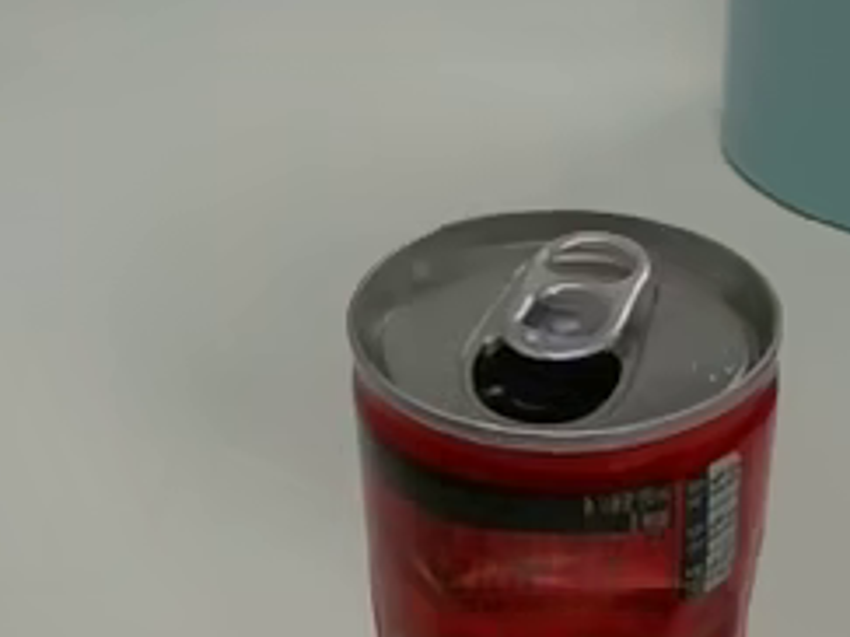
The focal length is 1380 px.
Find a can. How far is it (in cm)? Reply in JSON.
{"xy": [561, 614], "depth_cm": 15.9}
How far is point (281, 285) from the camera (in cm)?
37.6
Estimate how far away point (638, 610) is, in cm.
16.0
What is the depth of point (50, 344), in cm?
34.7
